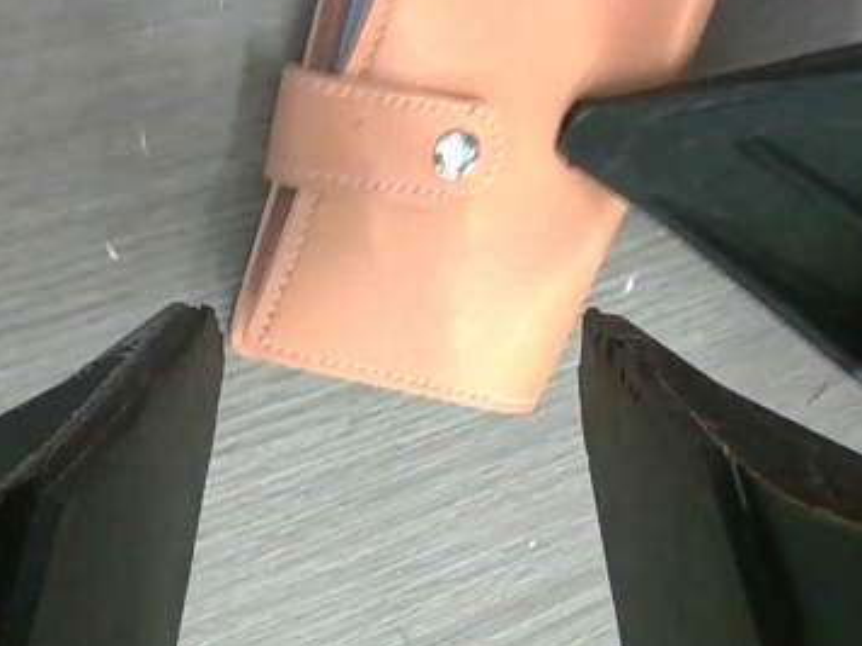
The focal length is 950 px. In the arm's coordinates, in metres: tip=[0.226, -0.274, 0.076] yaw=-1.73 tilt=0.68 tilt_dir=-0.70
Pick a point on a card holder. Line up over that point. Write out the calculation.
Card holder: at (429, 243)
Going straight down, the gripper lands at: (320, 253)
Offset right in the picture ~ 0.022 m
Offset up in the picture ~ 0.001 m
Picture right, in the arm's axes = (cos(yaw), sin(yaw)) = (cos(-1.73), sin(-1.73)) = (-0.159, -0.987)
Picture up, in the arm's axes = (-sin(yaw), cos(yaw)) = (0.987, -0.159)
Move = offset right * picture right + offset up * picture up = 0.022 * (-0.159, -0.987) + 0.001 * (0.987, -0.159) = (-0.003, -0.022) m
New position = tip + move = (0.226, -0.274) + (-0.003, -0.022) = (0.223, -0.296) m
Distance to move = sqrt((-0.003)**2 + (-0.022)**2) = 0.022 m
Lined up to begin with (within 0.02 m)? 0.022 >= 0.02, so no
